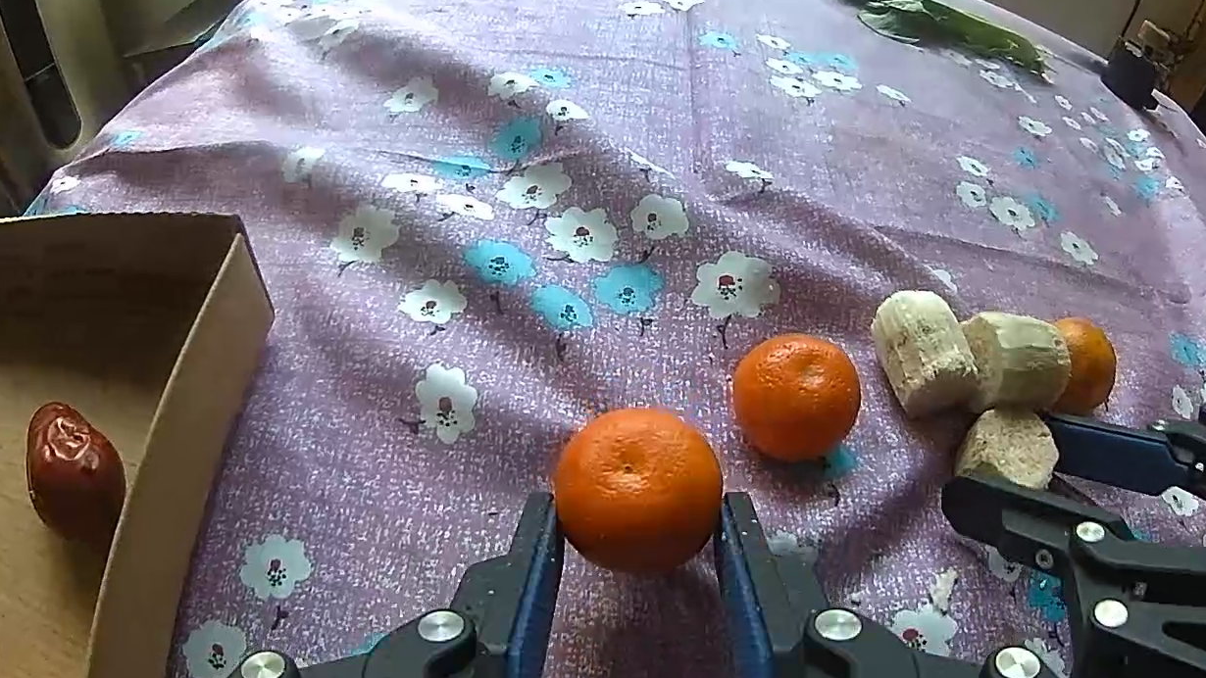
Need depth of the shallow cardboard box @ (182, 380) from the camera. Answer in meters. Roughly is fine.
0.11 m

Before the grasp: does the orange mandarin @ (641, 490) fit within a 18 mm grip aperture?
no

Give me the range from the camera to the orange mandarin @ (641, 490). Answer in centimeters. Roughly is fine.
11 cm

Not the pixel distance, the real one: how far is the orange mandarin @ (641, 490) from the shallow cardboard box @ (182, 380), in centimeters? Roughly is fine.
11 cm

